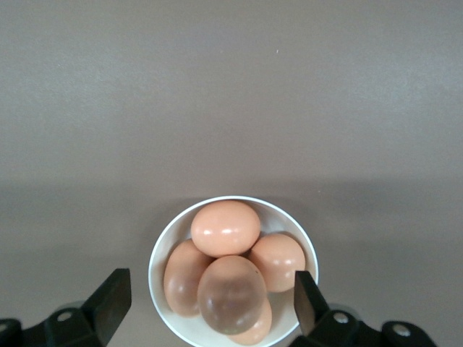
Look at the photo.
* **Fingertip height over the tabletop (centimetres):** 7.3
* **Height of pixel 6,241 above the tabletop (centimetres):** 0.0
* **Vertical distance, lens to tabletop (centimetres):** 22.9
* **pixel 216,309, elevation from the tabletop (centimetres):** 7.5
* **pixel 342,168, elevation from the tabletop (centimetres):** 0.0
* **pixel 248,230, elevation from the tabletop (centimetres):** 4.0
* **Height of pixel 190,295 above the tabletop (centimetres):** 4.7
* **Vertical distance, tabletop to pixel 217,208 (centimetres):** 4.1
